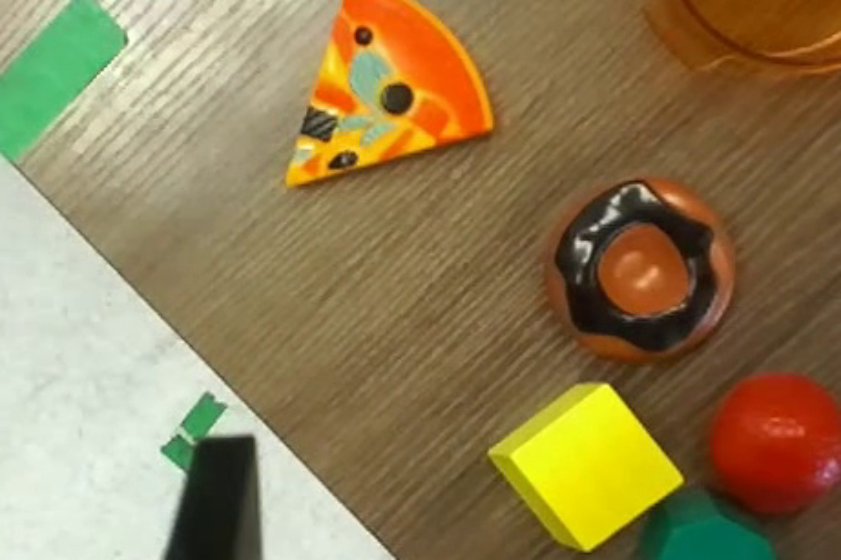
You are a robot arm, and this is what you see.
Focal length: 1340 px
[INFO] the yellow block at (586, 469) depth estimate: 16.7 inches
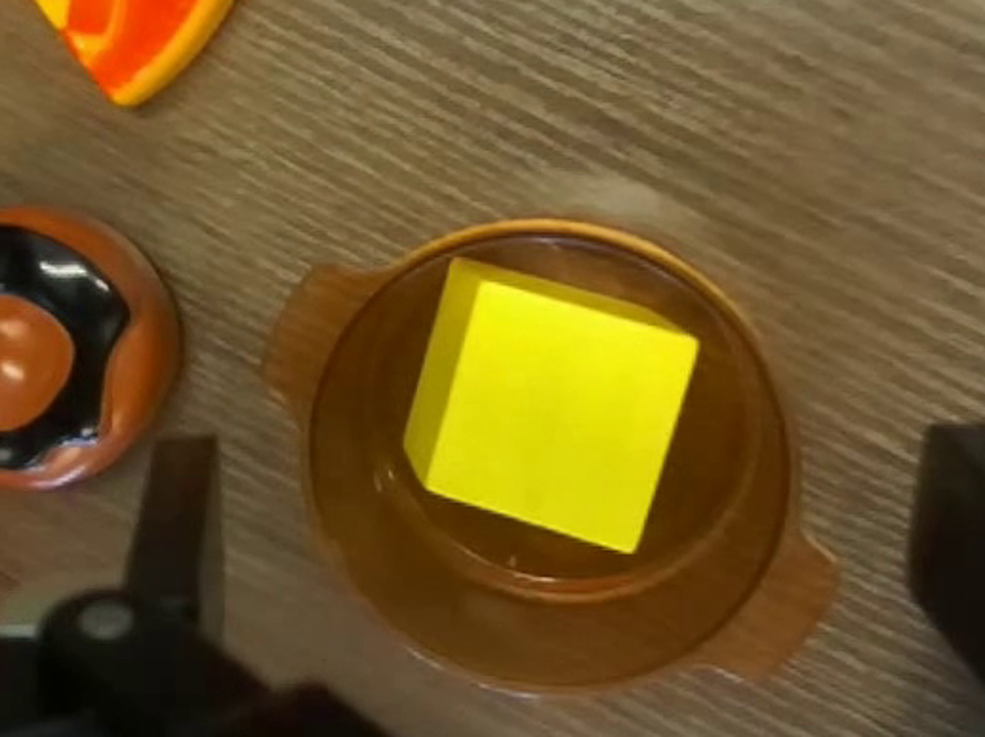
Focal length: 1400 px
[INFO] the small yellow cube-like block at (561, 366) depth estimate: 9.8 inches
